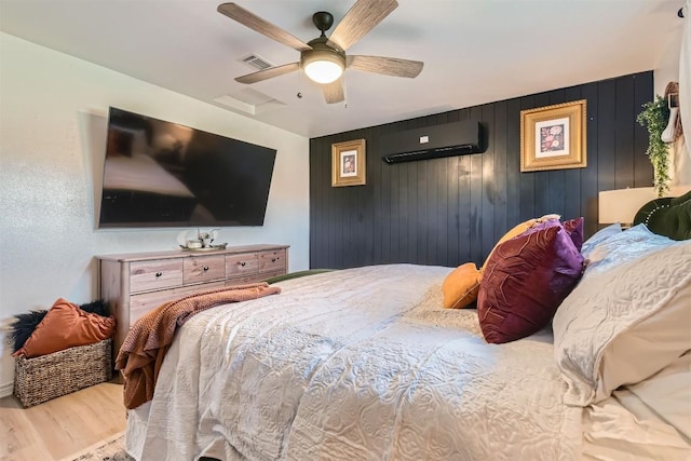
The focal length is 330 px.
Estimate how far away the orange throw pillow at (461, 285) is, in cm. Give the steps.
Edge pixels: (461, 264), (461, 308)
Real size ≈ 20.6 cm
Size in the image = 308 − 264 = 44 px
Depth = focal length × real size / size in the image = 330 × 20.6 / 44 = 154.5 cm
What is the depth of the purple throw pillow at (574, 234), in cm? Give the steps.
Edge pixels: (570, 219), (579, 251)
Real size ≈ 14.3 cm
Size in the image = √((579 − 570)² + (251 − 219)²) = 33 px
Depth = focal length × real size / size in the image = 330 × 14.3 / 33 = 143.0 cm
